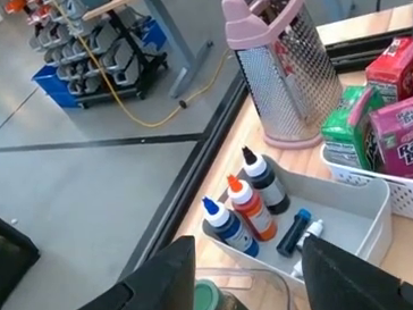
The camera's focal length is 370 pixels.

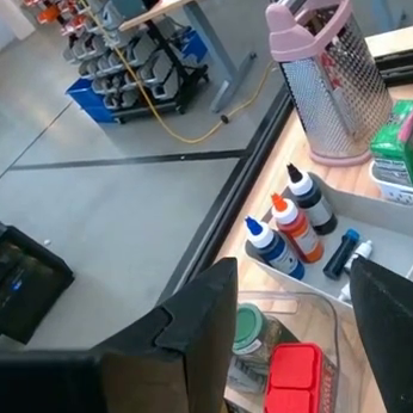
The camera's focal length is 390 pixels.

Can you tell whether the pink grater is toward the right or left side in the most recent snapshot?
right
